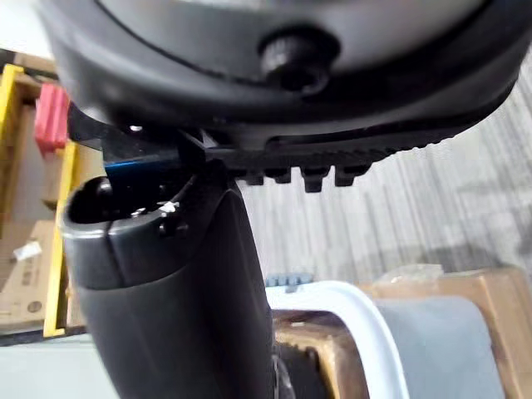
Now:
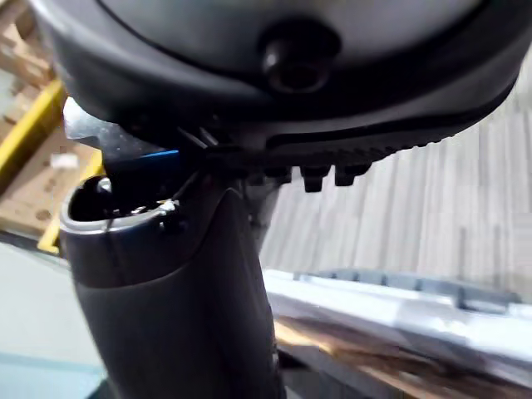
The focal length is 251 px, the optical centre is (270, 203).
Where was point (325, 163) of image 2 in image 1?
on the gripper
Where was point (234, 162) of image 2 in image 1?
on the gripper
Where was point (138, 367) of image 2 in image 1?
on the gripper
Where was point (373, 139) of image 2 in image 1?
on the gripper
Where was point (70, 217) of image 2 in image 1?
on the gripper
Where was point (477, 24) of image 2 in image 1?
on the gripper
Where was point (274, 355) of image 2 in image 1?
on the gripper
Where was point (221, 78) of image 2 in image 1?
on the gripper
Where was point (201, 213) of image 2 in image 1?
on the gripper
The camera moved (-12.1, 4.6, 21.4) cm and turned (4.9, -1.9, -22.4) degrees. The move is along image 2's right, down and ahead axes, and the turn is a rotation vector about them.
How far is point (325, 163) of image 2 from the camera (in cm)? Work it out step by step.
In image 1: it moves with the camera, so can't triangulate
Depth ≈ 7.5 cm
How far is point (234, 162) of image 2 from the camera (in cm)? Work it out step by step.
In image 1: it moves with the camera, so can't triangulate
Depth ≈ 6.6 cm
